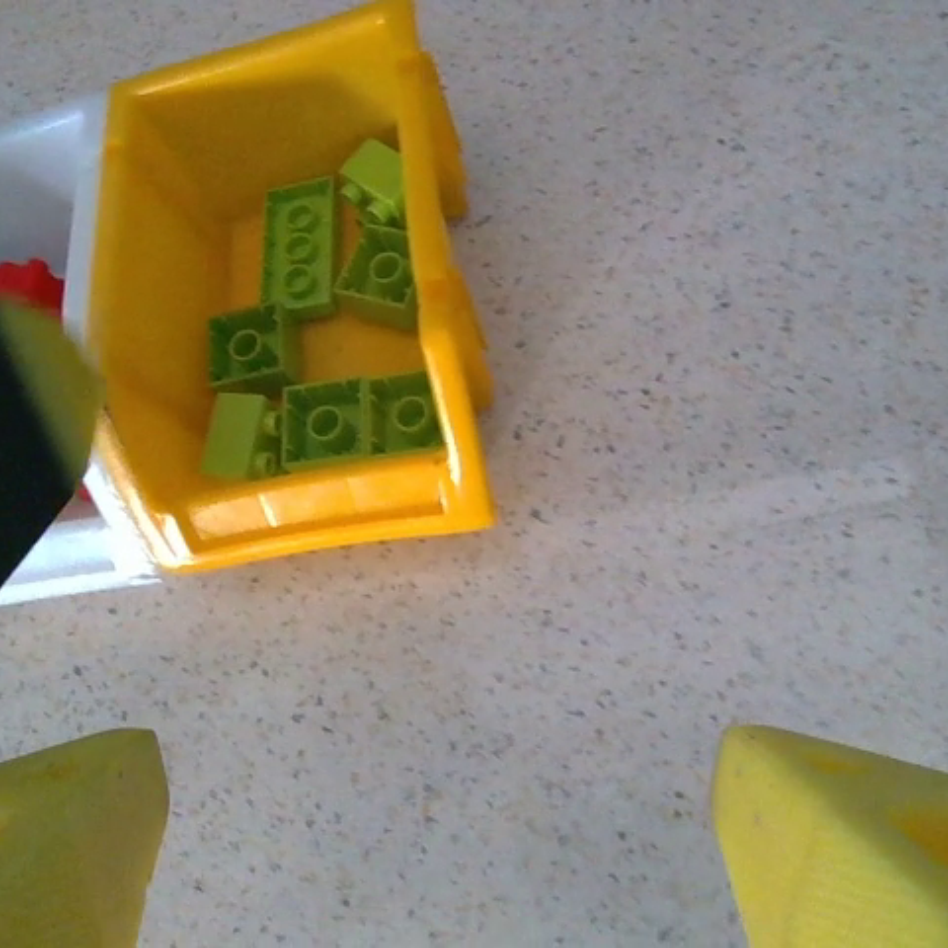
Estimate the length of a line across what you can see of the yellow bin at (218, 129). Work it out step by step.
True span ≈ 17.9 cm
Opposite edges: (245, 48), (311, 547)
Span in pixels = √((311 − 245)² + (547 − 48)²) = 503 px
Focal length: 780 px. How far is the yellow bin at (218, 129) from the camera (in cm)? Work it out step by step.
Distance = focal length × true span / span in pixels = 780 × 17.9 / 503 = 27.8 cm
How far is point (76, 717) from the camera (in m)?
0.297
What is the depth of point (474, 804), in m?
0.247
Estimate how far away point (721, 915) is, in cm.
21.9
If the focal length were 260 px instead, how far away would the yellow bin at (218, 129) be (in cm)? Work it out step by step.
Distance = focal length × true span / span in pixels = 260 × 17.9 / 503 = 9.3 cm
